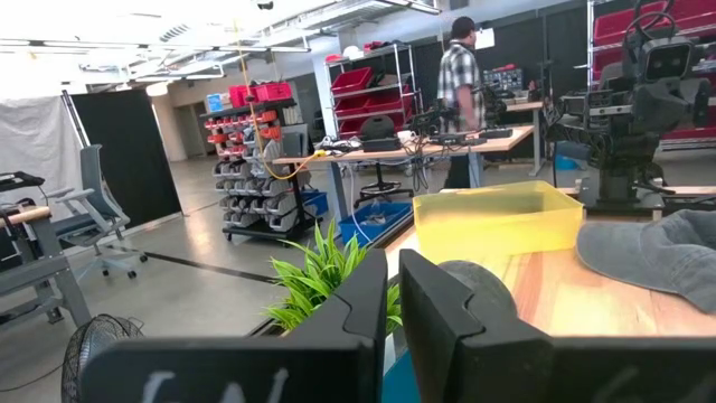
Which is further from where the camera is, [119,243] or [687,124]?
[119,243]

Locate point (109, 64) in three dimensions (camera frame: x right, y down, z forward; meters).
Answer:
(-3.565, -1.990, 5.070)

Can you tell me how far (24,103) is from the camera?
3.516 meters

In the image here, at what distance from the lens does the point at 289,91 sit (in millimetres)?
3562

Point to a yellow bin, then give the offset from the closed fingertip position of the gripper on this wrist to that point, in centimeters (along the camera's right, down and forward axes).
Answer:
(499, 218), offset (21.2, 0.3, 47.1)

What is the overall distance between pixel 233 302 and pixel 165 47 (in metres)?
4.349

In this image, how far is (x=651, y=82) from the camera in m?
0.499

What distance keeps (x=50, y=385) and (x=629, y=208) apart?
2.556 m

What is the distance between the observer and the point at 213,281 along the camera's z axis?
2941mm

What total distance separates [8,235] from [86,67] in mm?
3951

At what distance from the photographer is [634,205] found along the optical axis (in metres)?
0.650

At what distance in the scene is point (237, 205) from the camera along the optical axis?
3.855 metres

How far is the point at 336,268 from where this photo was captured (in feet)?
0.987

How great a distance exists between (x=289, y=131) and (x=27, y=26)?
351.5cm

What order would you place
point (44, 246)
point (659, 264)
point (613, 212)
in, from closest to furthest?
point (659, 264) < point (613, 212) < point (44, 246)

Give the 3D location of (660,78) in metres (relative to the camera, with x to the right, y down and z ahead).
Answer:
(0.413, -0.174, 0.494)

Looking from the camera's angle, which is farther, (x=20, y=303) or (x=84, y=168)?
(x=84, y=168)

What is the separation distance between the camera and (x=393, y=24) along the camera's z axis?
5.448 m
